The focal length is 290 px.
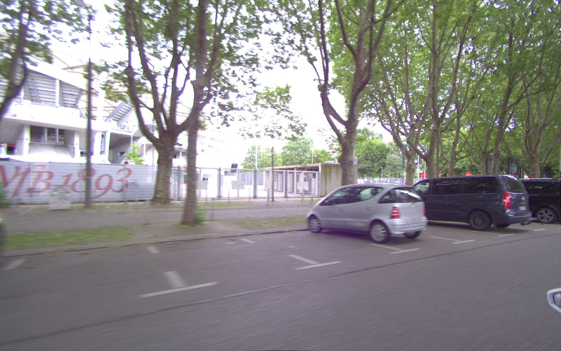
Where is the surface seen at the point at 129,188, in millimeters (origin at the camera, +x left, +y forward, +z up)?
(10868, 20472, -714)

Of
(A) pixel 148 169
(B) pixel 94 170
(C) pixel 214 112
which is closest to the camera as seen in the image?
(C) pixel 214 112

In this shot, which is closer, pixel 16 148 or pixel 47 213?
pixel 47 213

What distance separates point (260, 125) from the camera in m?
21.0

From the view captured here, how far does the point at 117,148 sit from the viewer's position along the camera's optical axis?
256 ft

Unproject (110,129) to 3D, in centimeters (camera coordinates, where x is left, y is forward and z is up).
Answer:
(4001, 6683, 1082)

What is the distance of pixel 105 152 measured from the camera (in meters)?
66.8

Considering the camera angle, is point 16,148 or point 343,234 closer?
point 343,234

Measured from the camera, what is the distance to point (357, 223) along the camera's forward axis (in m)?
8.21

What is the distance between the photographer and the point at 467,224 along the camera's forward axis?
11.1 metres

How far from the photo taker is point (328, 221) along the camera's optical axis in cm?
908

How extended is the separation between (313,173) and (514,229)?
1962 centimetres

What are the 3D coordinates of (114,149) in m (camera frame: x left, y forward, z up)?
(45.77, 78.49, 7.23)

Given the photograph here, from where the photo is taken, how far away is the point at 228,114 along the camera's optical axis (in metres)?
18.2

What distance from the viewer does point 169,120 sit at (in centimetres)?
1676

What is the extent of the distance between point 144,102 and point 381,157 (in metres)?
71.5

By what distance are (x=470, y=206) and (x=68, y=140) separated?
65576 millimetres

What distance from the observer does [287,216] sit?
12708 mm

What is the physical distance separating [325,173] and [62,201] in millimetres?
21836

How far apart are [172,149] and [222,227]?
352 inches

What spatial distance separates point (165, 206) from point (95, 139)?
59956 mm

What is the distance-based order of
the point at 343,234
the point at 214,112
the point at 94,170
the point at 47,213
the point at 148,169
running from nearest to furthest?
the point at 343,234 → the point at 47,213 → the point at 214,112 → the point at 94,170 → the point at 148,169
